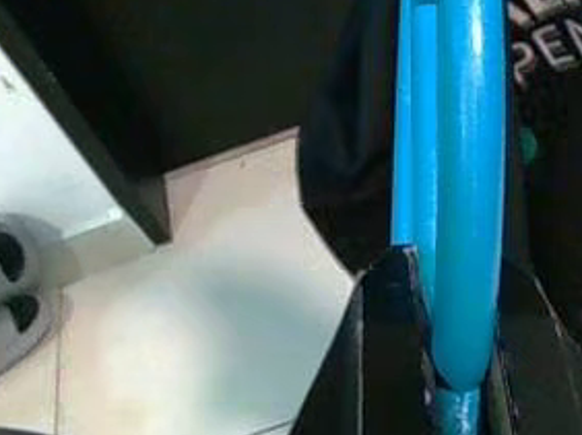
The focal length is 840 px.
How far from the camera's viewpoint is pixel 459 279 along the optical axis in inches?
2.96

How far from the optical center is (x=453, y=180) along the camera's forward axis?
73mm

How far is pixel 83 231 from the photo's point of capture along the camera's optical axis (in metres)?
1.245

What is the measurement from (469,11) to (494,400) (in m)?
0.035

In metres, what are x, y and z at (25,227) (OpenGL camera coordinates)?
(-0.370, -0.012, -1.216)

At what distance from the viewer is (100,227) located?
1245 mm

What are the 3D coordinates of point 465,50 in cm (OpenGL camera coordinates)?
(1.5, 1.5, -7.1)

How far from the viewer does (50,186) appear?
1.175 m

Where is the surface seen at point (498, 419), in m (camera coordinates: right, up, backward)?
(0.018, -0.018, -0.073)

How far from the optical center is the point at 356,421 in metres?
0.070

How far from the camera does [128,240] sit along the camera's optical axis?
1279mm

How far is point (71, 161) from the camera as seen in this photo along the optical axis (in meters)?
1.147

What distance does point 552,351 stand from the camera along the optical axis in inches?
3.02
